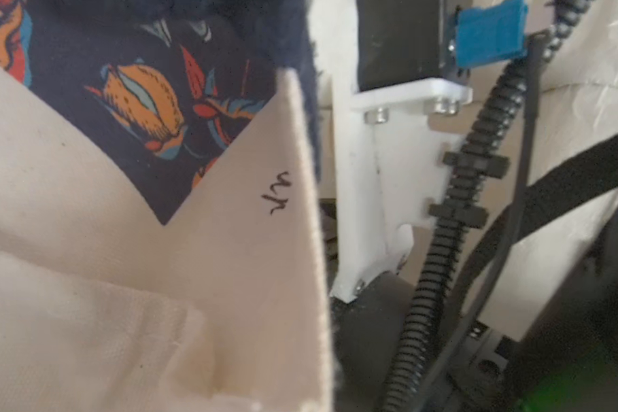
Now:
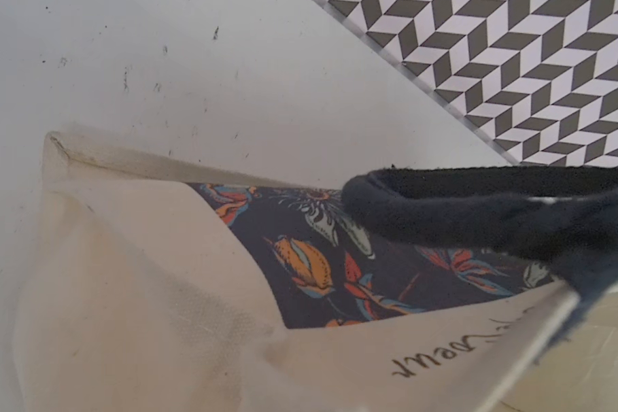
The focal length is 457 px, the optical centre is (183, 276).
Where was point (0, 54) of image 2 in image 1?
out of view
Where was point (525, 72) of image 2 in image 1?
out of view
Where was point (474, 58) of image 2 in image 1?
out of view
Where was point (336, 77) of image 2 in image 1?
out of view
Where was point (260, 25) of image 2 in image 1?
out of view
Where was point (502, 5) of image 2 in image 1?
out of view
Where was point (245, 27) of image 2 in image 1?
out of view
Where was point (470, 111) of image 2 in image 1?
out of view
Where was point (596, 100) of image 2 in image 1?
out of view
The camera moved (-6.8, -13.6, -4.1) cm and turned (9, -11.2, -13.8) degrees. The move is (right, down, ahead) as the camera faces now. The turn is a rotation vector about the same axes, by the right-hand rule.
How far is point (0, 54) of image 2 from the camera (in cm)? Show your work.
In image 1: out of view, so can't triangulate
Estimated depth ≈ 32.4 cm
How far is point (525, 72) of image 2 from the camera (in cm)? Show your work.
In image 1: out of view, so can't triangulate
Estimated depth ≈ 44.5 cm
